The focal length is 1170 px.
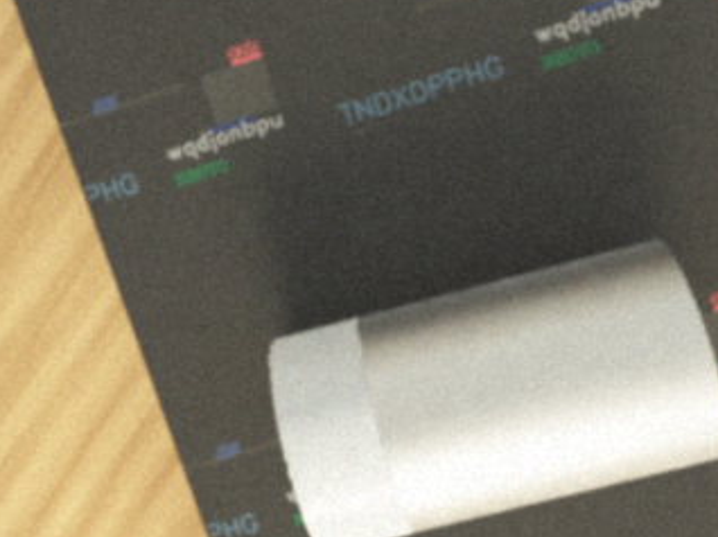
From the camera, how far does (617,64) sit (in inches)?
7.27

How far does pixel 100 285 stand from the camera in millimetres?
205

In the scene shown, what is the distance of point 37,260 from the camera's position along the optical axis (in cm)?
20.4

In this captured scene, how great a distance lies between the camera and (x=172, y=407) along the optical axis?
0.655 feet

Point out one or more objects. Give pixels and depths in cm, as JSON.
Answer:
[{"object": "book", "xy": [561, 73], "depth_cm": 18.5}, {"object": "battery", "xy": [497, 398], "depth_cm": 16.5}]

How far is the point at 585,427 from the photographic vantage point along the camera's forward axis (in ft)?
0.540

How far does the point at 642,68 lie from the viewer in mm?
185
